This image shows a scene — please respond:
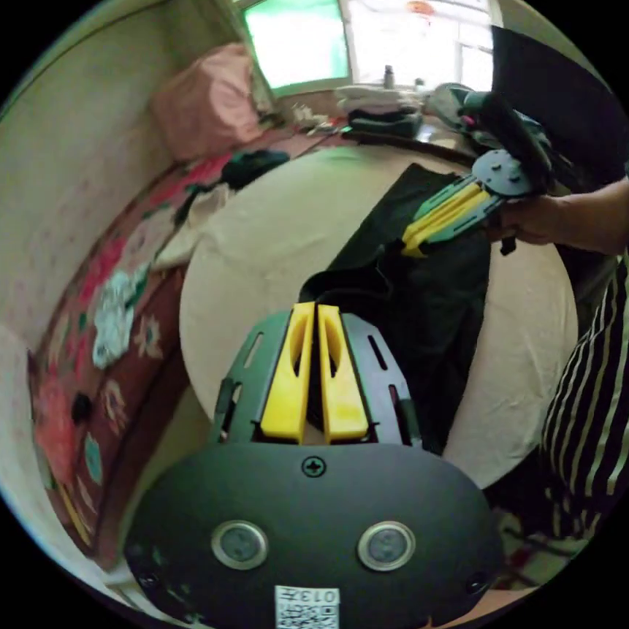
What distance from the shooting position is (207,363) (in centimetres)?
35.4

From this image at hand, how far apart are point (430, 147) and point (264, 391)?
2.957 ft

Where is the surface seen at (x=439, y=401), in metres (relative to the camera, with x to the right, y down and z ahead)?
(0.182, 0.128, 0.251)

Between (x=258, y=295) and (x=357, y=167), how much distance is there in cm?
53.0

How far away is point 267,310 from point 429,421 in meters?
0.326

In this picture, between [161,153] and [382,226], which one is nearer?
[382,226]

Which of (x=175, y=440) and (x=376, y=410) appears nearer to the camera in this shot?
(x=376, y=410)

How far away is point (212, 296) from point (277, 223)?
242 millimetres

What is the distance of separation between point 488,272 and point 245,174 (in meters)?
0.848

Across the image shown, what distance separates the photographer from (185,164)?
4.280 feet

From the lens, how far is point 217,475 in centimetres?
4.2

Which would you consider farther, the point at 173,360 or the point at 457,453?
the point at 173,360

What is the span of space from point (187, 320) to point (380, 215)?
0.508 m

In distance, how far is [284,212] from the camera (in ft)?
1.651

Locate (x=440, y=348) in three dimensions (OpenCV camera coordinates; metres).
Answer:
(0.192, 0.052, 0.276)

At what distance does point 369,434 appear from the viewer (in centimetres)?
6.2

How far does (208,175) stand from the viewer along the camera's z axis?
957mm

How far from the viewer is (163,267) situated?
0.585 m

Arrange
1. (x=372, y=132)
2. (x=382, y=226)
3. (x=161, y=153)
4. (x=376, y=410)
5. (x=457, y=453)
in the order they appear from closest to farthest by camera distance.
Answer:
(x=376, y=410) → (x=457, y=453) → (x=382, y=226) → (x=372, y=132) → (x=161, y=153)

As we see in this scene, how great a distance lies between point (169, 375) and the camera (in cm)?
47.4

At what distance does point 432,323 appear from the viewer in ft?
0.979

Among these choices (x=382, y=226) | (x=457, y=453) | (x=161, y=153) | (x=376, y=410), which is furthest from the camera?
(x=161, y=153)

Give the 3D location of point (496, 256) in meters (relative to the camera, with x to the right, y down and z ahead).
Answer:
(0.406, -0.124, 0.336)
